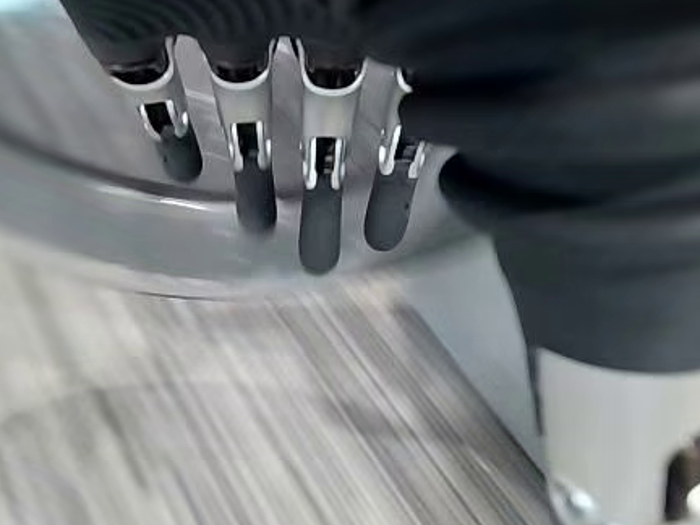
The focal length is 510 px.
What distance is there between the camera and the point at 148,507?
40.9 cm

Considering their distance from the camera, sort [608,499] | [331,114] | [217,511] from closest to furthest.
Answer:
[608,499] < [331,114] < [217,511]

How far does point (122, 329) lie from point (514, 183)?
0.47 m

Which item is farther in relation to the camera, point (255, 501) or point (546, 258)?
point (255, 501)

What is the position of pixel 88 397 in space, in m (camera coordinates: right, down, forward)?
(-0.233, 0.121, 0.434)

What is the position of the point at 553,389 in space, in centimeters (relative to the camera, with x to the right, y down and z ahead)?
(2.9, 1.8, 7.7)

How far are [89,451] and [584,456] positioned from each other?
446 millimetres

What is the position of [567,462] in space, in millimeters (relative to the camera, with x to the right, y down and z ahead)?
(33, 30, 81)

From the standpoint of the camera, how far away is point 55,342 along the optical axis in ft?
1.47

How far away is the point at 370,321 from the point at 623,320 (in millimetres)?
454

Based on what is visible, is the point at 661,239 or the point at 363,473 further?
the point at 363,473

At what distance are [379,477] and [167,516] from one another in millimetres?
182

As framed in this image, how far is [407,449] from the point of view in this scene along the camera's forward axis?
1.531ft

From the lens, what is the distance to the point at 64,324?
17.90 inches

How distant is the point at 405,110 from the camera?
0.235ft

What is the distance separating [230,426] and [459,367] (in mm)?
226

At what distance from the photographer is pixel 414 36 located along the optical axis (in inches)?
2.45

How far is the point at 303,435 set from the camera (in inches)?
17.95

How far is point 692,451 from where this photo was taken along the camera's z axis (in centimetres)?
7.2

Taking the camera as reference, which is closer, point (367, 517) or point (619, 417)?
point (619, 417)

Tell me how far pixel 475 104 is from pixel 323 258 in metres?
0.15

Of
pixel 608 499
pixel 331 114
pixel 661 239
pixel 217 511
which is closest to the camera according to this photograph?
pixel 661 239

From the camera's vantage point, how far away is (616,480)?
0.253 ft
